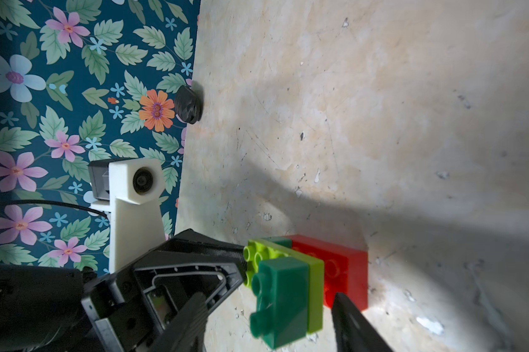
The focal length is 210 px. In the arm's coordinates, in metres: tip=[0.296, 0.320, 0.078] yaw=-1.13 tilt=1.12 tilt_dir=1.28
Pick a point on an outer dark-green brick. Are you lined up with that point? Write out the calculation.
Outer dark-green brick: pixel (281, 301)
Where the gripper would land, going straight down: (325, 291)
Offset right in the picture ~ 0.009 m (measured in the arm's xy plane; from this camera angle, the point appears left of the landing spot)
Offset up in the picture ~ 0.002 m
Picture right, in the arm's axes = (cos(yaw), sin(yaw)) = (cos(-1.13), sin(-1.13)) = (0.427, -0.904)
Picture up, in the arm's axes = (-sin(yaw), cos(yaw)) = (0.904, 0.427)
Move = offset right * picture right + offset up * picture up = 0.009 * (0.427, -0.904) + 0.002 * (0.904, 0.427) = (0.006, -0.007) m
Goal = tip + move = (0.296, 0.320) + (0.006, -0.007) = (0.302, 0.313) m
Length of the move = sqrt(0.006**2 + (-0.007)**2) = 0.009 m
Lined up (within 0.02 m)? 0.009 < 0.02, so yes
